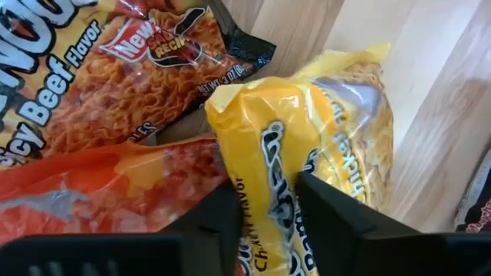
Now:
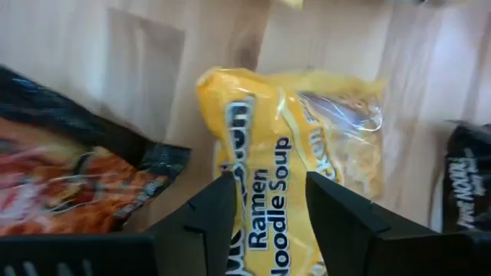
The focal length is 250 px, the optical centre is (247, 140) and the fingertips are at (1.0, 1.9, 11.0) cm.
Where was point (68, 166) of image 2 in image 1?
[181, 19]
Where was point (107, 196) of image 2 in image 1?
[204, 62]
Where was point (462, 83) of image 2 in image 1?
out of view
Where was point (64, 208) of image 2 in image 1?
[166, 64]
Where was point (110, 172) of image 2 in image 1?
[205, 43]
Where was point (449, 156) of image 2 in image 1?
out of view
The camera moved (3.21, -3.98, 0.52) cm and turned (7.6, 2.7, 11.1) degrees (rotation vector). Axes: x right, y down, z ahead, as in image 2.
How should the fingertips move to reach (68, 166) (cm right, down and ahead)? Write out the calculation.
In image 1: (181, 19)
Lens distortion: small
With the camera's turn undone = (181, 19) rotated by (-7.6, -2.7, -11.1) degrees = (154, 71)
Disparity in y = 71 - 166 = -95 px
Pixels from centre = 71 - 140 = -69 px
Depth = (focal length * move down - pixels from centre * move ahead) / disparity = (250 * (-3.98) - (-69) * 0.52) / (-95) = (-995 - (-35.88)) / (-95) = -959.12 / (-95) = 10.1 cm
Right of the camera = (x - centre x) * depth / focal length = (68 - 247) * 10.1 / 250 = -7.2 cm
Down from the camera = (y - centre y) * depth / focal length = (166 - 140) * 10.1 / 250 = 1.1 cm
From the fingertips = (right, down, depth) - fingertips = (-7.2, 1.1, 10.1) - (1.0, 1.9, 11.0) = (-8.2, -0.8, -0.9) cm
Between the fingers? no
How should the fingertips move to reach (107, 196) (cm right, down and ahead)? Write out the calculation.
In image 1: (204, 62)
Lens distortion: small
With the camera's turn undone = (204, 62) rotated by (-7.6, -2.7, -11.1) degrees = (182, 107)
Disparity in y = 107 - 196 = -89 px
Pixels from centre = 107 - 140 = -33 px
Depth = (focal length * move down - pixels from centre * move ahead) / disparity = (250 * (-3.98) - (-33) * 0.52) / (-89) = (-995 - (-17.16)) / (-89) = -977.84 / (-89) = 11.0 cm
Right of the camera = (x - centre x) * depth / focal length = (107 - 247) * 11.0 / 250 = -6.2 cm
Down from the camera = (y - centre y) * depth / focal length = (196 - 140) * 11.0 / 250 = 2.5 cm
From the fingertips = (right, down, depth) - fingertips = (-6.2, 2.5, 11.0) - (1.0, 1.9, 11.0) = (-7.2, 0.6, 0.0) cm
Between the fingers? no
